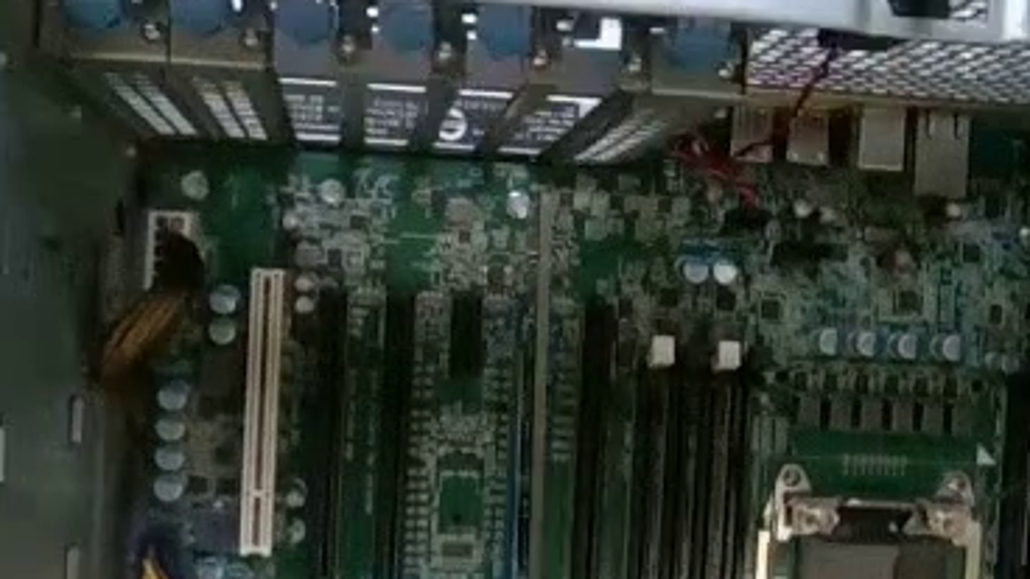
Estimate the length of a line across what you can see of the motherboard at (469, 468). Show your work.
Actual span ≈ 28.1 cm
Endpoints: (137, 477), (1004, 456)
Span in pixels = √((1004 − 137)² + (477 − 456)²) = 867 px
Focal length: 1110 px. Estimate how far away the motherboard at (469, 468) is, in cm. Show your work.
Depth = focal length × actual span ÷ span in pixels = 1110 × 28.1 ÷ 867 = 36.0 cm
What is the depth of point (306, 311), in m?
0.337
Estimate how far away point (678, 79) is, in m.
0.239
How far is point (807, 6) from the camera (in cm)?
19.8
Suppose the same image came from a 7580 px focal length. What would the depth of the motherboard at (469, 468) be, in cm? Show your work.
Depth = focal length × actual span ÷ span in pixels = 7580 × 28.1 ÷ 867 = 245.7 cm
